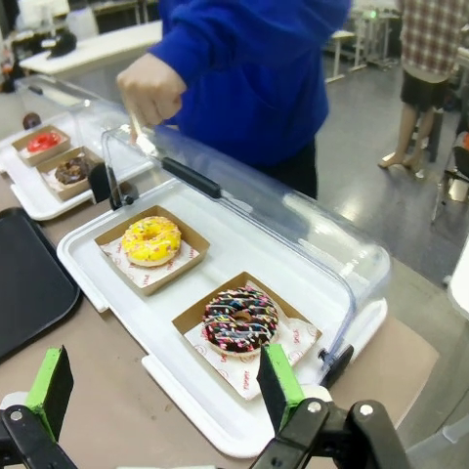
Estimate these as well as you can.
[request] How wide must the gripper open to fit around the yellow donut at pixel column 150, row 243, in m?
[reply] The yellow donut at pixel column 150, row 243: about 0.091 m.
